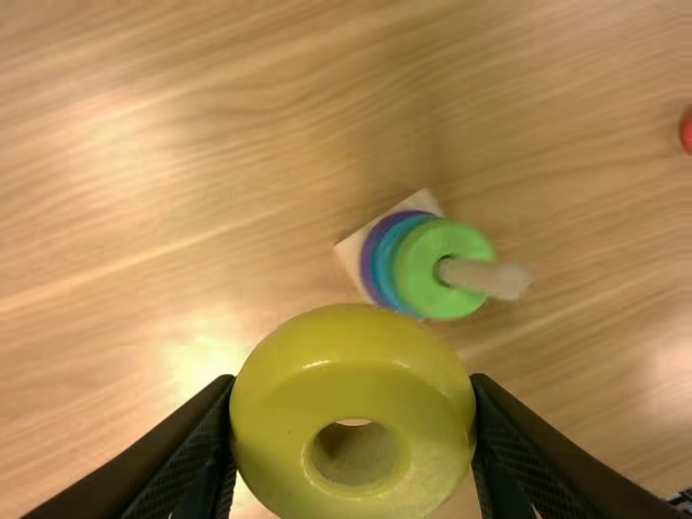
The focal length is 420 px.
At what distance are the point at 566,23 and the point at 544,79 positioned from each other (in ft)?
0.16

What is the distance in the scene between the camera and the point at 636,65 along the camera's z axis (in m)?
0.35

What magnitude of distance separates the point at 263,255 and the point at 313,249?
0.126 ft

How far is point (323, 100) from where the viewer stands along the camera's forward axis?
32.6 cm

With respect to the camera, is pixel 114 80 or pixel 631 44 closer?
pixel 114 80

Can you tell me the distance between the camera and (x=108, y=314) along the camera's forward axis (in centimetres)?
31.8

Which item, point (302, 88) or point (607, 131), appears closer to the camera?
point (302, 88)

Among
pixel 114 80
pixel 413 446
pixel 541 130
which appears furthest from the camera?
pixel 541 130

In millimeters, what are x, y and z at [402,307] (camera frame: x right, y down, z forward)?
(31, 29, 245)

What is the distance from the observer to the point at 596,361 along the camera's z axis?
355mm

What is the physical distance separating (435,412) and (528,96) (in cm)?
33.5

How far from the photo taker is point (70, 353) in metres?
0.32

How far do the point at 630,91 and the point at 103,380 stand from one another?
1.585 ft

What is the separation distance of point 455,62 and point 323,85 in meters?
0.11

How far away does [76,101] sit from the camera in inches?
12.17

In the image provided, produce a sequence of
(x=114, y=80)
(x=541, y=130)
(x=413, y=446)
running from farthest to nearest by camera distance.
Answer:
(x=541, y=130) → (x=114, y=80) → (x=413, y=446)

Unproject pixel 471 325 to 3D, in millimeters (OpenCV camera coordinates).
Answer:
(100, 56, 344)

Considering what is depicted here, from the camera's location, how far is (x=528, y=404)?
13.83 inches

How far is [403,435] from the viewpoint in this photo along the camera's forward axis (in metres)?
0.08

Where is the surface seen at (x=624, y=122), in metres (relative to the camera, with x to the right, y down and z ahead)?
(0.230, -0.113, 0.350)

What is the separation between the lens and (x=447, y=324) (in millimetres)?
342

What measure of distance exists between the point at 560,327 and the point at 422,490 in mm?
316

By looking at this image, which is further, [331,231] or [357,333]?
[331,231]
